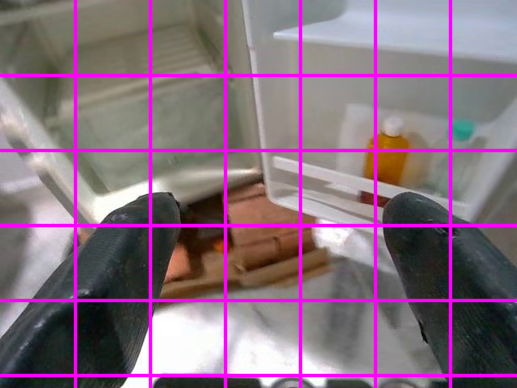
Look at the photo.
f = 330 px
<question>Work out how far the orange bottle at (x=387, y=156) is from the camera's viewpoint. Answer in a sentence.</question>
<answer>The camera's distance to the orange bottle at (x=387, y=156) comes out to 0.527 m.</answer>
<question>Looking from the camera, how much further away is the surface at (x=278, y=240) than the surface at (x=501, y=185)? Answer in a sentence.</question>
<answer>The surface at (x=278, y=240) sits deeper in the scene than the surface at (x=501, y=185), by 0.394 m.</answer>
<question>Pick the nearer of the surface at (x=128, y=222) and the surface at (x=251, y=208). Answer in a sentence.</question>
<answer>Looking at the surface at (x=128, y=222) and the surface at (x=251, y=208), the camera sits closer to the surface at (x=128, y=222).</answer>
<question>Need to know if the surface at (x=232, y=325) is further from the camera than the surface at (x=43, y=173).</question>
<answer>Yes.</answer>
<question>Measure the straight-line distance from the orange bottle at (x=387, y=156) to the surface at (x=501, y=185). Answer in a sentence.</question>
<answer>The distance from the orange bottle at (x=387, y=156) to the surface at (x=501, y=185) is 0.158 m.</answer>
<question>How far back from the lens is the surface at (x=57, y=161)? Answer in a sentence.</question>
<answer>In this image, the depth of the surface at (x=57, y=161) is roughly 0.629 m.</answer>
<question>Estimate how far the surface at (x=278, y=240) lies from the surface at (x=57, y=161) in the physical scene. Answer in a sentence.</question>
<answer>The real-world distance between the surface at (x=57, y=161) and the surface at (x=278, y=240) is approximately 0.518 m.</answer>
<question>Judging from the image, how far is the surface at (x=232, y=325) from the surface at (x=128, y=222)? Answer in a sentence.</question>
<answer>The Euclidean distance from the surface at (x=232, y=325) to the surface at (x=128, y=222) measures 0.820 m.</answer>
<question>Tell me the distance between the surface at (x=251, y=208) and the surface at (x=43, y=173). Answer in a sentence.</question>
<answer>distance from the surface at (x=251, y=208) to the surface at (x=43, y=173) is roughly 0.441 m</answer>
